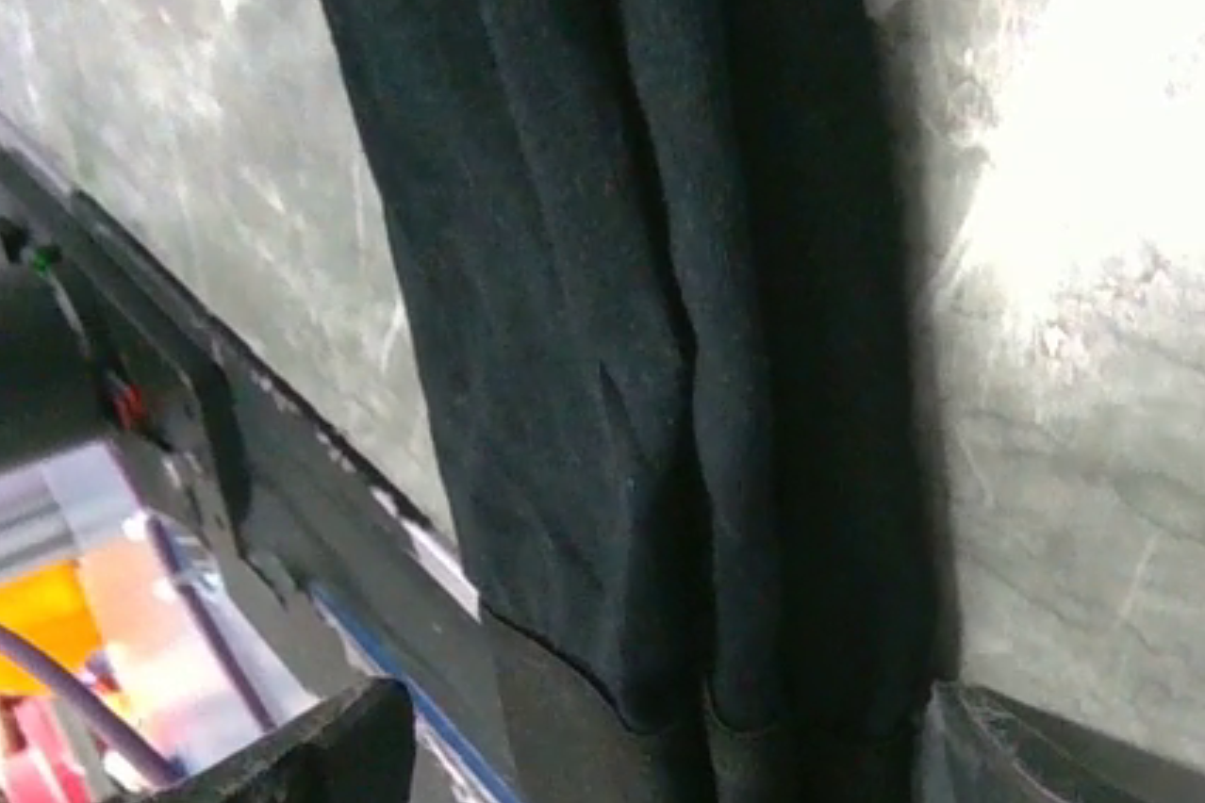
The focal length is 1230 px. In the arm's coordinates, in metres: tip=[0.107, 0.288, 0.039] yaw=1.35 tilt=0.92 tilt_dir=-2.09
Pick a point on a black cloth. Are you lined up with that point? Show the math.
Black cloth: at (609, 63)
Spot straight below the gripper: (736, 673)
Gap right in the picture ~ -0.027 m
Gap up in the picture ~ 0.068 m
Picture right, in the arm's axes = (cos(yaw), sin(yaw)) = (cos(1.35), sin(1.35)) = (0.219, 0.976)
Picture up, in the arm's axes = (-sin(yaw), cos(yaw)) = (-0.976, 0.219)
Move = gap right * picture right + gap up * picture up = -0.027 * (0.219, 0.976) + 0.068 * (-0.976, 0.219) = (-0.072, -0.011) m
Target = tip + move = (0.107, 0.288) + (-0.072, -0.011) = (0.035, 0.277) m
Length of the move = sqrt((-0.072)**2 + (-0.011)**2) = 0.073 m
Lined up (within 0.02 m)? 0.073 >= 0.02, so no
